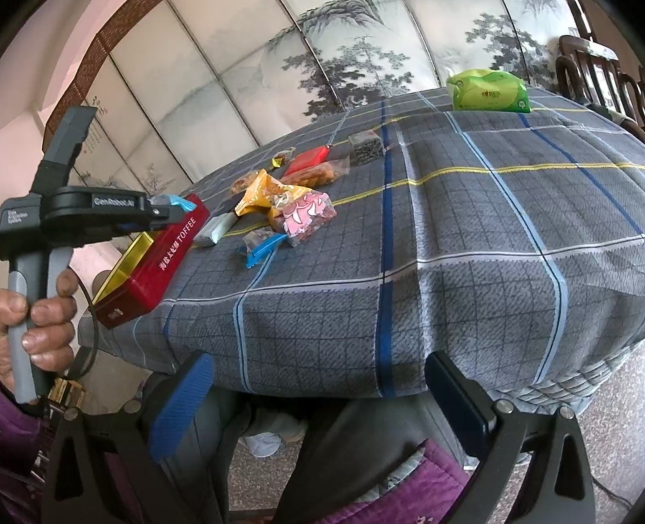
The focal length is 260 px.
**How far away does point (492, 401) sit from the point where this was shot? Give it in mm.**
About 61 mm.

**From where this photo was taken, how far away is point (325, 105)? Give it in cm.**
About 104.5 cm.

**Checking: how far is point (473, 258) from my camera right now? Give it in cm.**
About 12.3 cm.

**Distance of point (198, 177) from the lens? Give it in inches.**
About 55.2 in.

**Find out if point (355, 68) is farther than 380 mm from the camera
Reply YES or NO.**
YES.

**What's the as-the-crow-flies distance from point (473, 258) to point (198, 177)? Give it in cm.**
About 162.2 cm.

